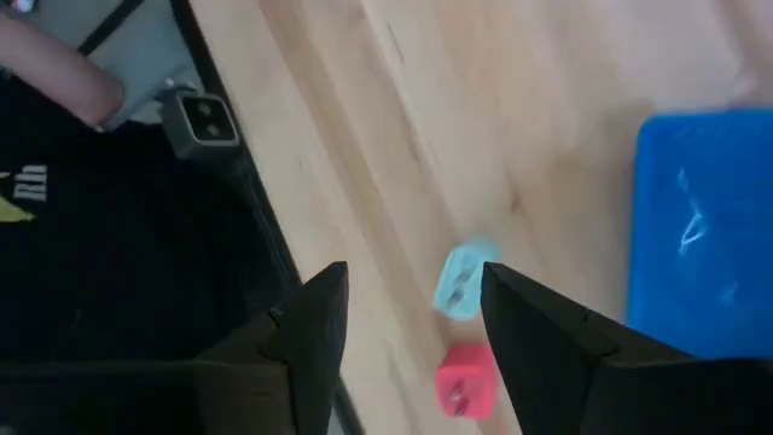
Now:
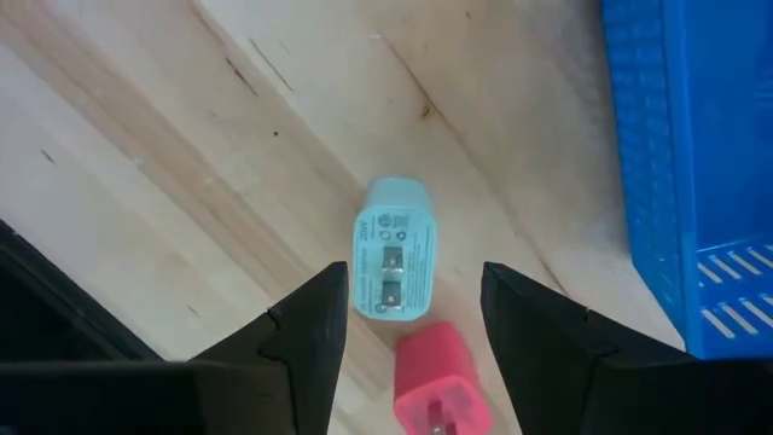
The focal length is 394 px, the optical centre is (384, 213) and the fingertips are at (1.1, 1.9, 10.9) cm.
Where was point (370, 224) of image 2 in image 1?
[457, 257]
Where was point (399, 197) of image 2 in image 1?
[478, 246]
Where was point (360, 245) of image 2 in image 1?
[448, 265]
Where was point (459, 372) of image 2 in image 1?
[482, 367]
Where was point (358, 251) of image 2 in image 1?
[445, 267]
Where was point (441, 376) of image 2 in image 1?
[469, 364]
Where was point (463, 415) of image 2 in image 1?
[476, 394]
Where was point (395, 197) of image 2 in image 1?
[476, 246]
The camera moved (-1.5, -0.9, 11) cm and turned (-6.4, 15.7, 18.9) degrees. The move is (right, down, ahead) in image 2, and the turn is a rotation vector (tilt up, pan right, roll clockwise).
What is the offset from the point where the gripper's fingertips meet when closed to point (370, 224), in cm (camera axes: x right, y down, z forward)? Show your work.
In image 1: (457, 257)
Lens distortion: small
Corrected for the turn = (457, 257) rotated by (6.4, -15.7, -18.9) degrees = (353, 205)
Disparity in y = 205 - 224 = -19 px
Pixels from centre = 205 - 213 = -8 px
Depth = (focal length * move down - pixels from centre * move ahead) / disparity = (394 * (-0.9) - (-8) * 11) / (-19) = (-354.6 - (-88)) / (-19) = -266.6 / (-19) = 14.0 cm
Right of the camera = (x - centre x) * depth / focal length = (370 - 384) * 14.0 / 394 = -0.5 cm
Down from the camera = (y - centre y) * depth / focal length = (224 - 213) * 14.0 / 394 = 0.4 cm
From the fingertips = (right, down, depth) - fingertips = (-0.5, 0.4, 14.0) - (1.1, 1.9, 10.9) = (-1.6, -1.5, 3.1) cm
Between the fingers? no
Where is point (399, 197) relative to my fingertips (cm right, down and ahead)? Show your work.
In image 1: (478, 246)
Lens distortion: small
Corrected for the turn = (478, 246) rotated by (6.4, -15.7, -18.9) degrees = (368, 188)
Disparity in x = 368 - 399 = -31 px
Pixels from centre = 368 - 384 = -16 px
Depth = (focal length * move right - pixels from centre * move ahead) / disparity = (394 * (-1.5) - (-16) * 11) / (-31) = (-591 - (-176)) / (-31) = -415 / (-31) = 13.4 cm
Right of the camera = (x - centre x) * depth / focal length = (399 - 384) * 13.4 / 394 = 0.5 cm
Down from the camera = (y - centre y) * depth / focal length = (197 - 213) * 13.4 / 394 = -0.5 cm
From the fingertips = (right, down, depth) - fingertips = (0.5, -0.5, 13.4) - (1.1, 1.9, 10.9) = (-0.6, -2.4, 2.5) cm
Between the fingers? no
